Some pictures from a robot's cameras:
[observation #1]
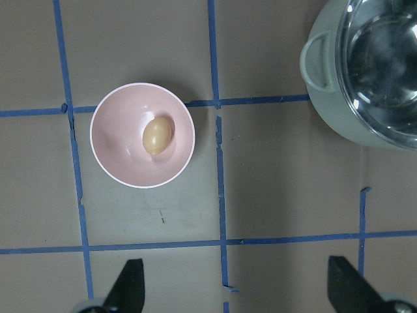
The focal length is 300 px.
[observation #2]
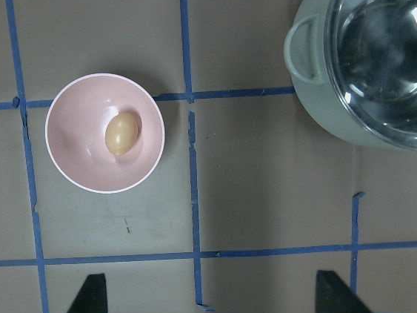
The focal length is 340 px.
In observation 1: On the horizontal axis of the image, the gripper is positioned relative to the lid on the left.
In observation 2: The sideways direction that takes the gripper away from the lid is left.
